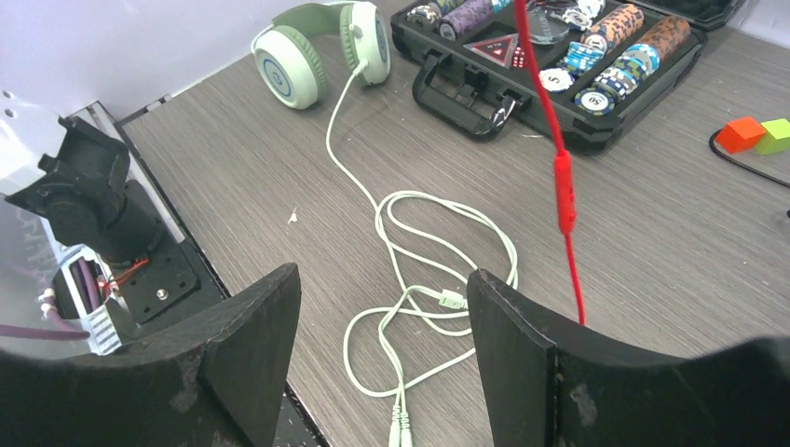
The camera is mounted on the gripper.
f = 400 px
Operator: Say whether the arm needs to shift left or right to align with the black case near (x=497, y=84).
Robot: Right.
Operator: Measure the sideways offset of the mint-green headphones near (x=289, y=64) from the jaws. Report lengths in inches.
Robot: 4.5 inches to the left to line up with the mint-green headphones near (x=289, y=64).
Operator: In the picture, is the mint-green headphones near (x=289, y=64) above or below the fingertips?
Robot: In the picture, the mint-green headphones near (x=289, y=64) is above the fingertips.
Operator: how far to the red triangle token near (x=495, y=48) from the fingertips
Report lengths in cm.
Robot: My estimate: 43.7 centimeters.
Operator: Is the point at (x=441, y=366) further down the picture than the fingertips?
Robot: Yes.
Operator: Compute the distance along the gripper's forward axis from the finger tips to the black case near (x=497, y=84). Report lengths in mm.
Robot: About 345 millimeters, forward only.
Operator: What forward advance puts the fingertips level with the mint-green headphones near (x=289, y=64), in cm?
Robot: Approx. 37.0 centimeters.
